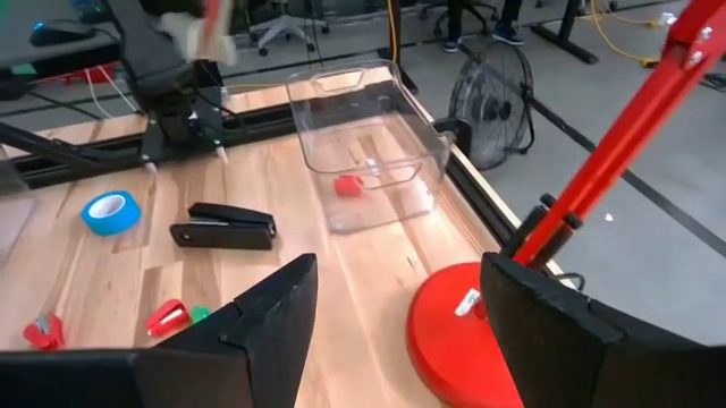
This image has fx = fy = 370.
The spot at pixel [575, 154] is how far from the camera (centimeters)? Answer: 198.0
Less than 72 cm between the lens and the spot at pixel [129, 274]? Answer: Yep.
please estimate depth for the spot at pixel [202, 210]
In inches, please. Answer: 18.2
